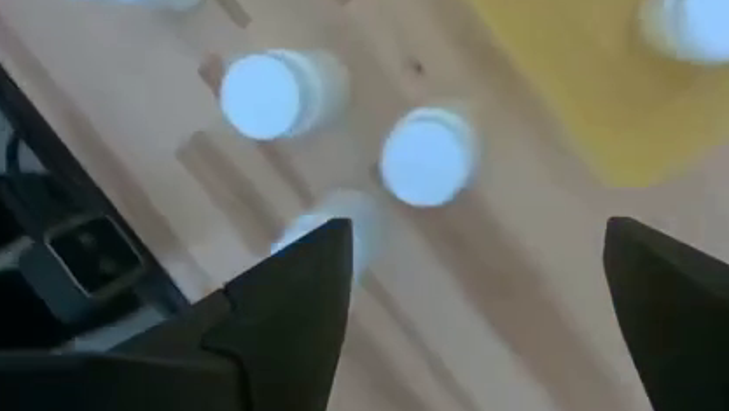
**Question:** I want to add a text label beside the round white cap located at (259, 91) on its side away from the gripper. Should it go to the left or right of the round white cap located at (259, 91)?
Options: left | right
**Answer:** left

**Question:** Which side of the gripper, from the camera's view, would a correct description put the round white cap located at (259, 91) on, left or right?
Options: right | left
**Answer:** left

